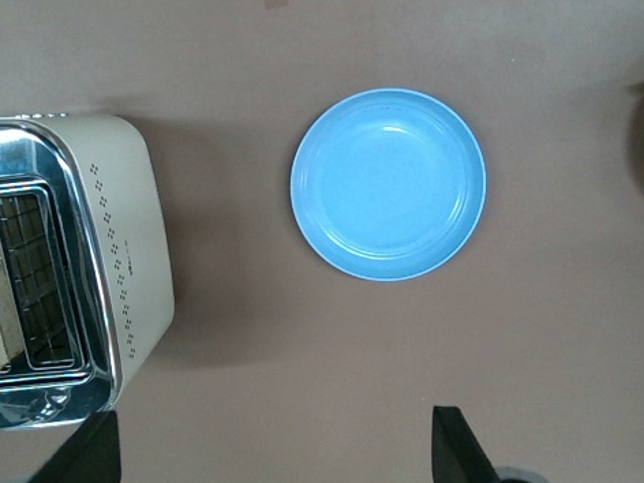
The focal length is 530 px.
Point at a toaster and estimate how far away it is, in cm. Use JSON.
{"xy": [55, 188], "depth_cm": 38.5}
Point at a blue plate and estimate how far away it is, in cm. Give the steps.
Location: (388, 179)
Opposite edges: (291, 184), (485, 184)
Size in pixels = 485 − 291 = 194 px
Real size ≈ 19.8 cm
Depth = focal length × real size ÷ size in pixels = 530 × 19.8 ÷ 194 = 54.1 cm
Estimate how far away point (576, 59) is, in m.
0.531
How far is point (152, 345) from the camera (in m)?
0.512
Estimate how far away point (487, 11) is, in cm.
52.3
